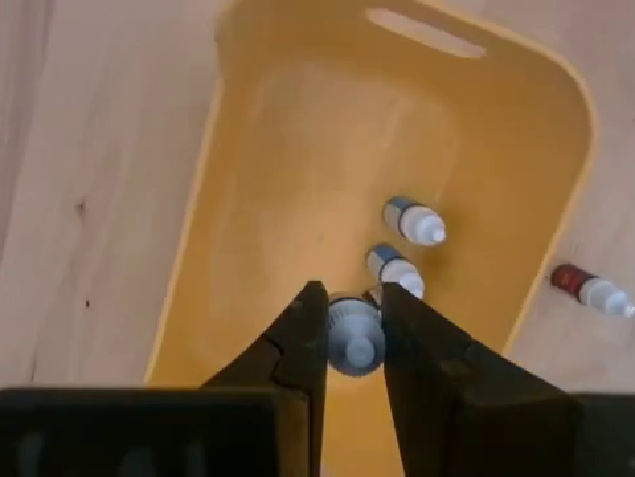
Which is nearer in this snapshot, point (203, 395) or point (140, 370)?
point (203, 395)

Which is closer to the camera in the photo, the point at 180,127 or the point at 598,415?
the point at 598,415

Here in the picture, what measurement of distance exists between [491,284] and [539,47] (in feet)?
0.328

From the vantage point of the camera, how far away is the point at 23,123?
192 millimetres

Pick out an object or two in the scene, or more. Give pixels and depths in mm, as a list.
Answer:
- tiny food coloring bottle [355, 331]: 90 mm
- yellow bin [289, 133]: 211 mm

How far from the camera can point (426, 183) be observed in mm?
231

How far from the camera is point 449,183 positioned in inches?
9.14

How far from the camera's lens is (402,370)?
86 millimetres

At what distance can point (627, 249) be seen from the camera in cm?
26.7

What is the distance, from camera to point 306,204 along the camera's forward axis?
8.76 inches

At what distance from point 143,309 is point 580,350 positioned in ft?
0.899

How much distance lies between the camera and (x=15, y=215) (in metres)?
0.201

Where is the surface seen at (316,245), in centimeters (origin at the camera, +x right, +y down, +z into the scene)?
(0.0, 0.4, 22.9)

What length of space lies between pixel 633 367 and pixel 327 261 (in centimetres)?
23.5

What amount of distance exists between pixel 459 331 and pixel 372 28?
0.134 m

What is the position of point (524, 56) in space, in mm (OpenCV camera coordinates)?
(73, -64, 149)

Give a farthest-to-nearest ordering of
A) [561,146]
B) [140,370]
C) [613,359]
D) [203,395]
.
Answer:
[613,359] > [140,370] > [561,146] > [203,395]

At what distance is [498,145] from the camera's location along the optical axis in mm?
205
